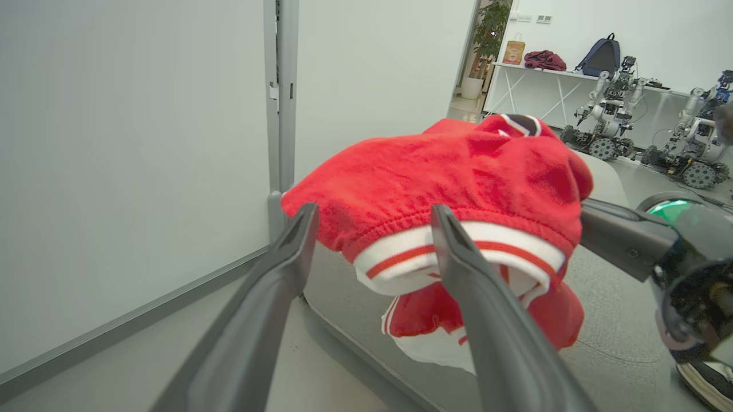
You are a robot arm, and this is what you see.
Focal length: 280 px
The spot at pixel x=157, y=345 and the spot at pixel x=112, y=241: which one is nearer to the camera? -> The spot at pixel x=112, y=241
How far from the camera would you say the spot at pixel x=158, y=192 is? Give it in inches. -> 19.7 inches
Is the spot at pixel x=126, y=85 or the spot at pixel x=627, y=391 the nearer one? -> The spot at pixel x=627, y=391
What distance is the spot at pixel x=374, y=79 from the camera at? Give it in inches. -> 34.3 inches
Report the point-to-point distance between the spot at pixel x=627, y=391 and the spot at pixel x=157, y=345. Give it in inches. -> 30.2 inches
